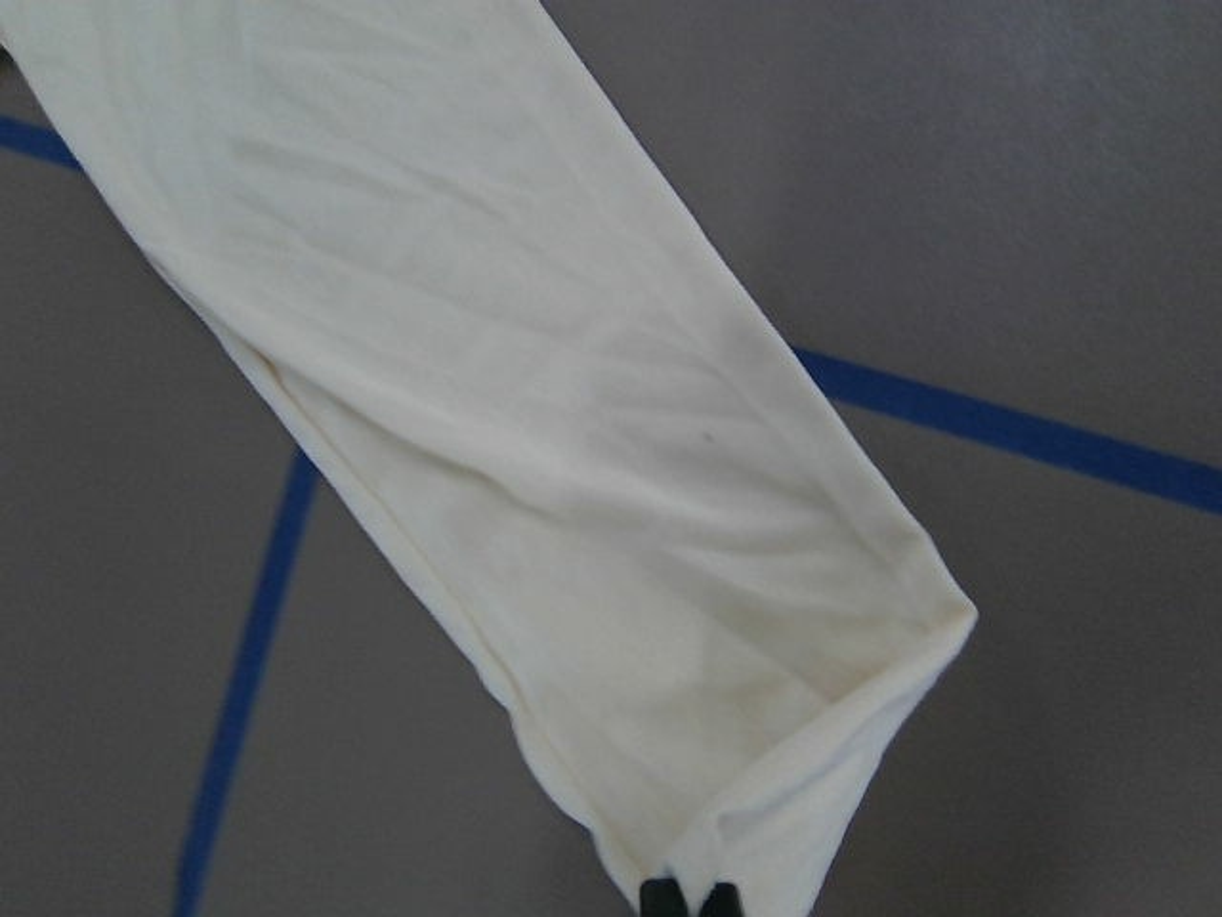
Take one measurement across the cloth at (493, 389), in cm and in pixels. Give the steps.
True span ≈ 12.1 cm
Edges: (346, 500), (702, 233)
Apparent span = √((702 - 346)² + (500 - 233)²) = 445 px
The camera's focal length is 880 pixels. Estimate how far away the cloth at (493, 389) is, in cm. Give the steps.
Depth = focal length · true span / apparent span = 880 · 12.1 / 445 = 23.9 cm
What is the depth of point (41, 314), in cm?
27.3
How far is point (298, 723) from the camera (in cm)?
25.1
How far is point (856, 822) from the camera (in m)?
0.216
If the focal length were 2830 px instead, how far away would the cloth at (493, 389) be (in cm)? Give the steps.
Depth = focal length · true span / apparent span = 2830 · 12.1 / 445 = 77.0 cm
